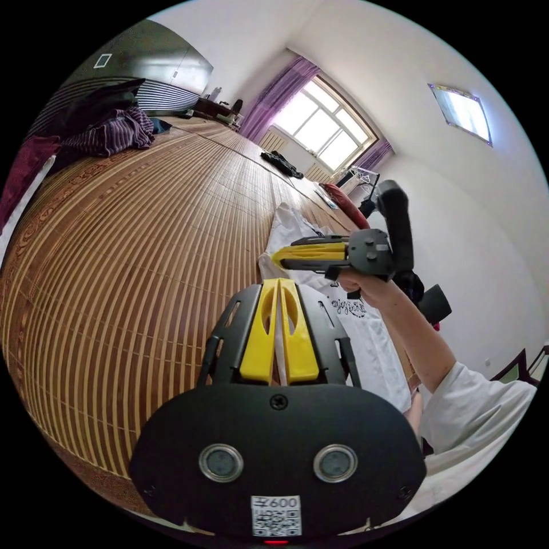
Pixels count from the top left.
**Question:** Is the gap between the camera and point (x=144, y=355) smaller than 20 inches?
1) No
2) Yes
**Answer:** 2)

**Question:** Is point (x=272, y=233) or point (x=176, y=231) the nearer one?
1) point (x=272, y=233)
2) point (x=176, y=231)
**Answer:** 2)

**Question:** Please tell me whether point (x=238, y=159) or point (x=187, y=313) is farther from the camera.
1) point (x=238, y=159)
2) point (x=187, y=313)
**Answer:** 1)

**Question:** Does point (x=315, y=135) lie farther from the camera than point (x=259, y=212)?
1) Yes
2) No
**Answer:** 1)

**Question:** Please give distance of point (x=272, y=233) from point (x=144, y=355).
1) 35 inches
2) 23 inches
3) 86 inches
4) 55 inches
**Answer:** 2)

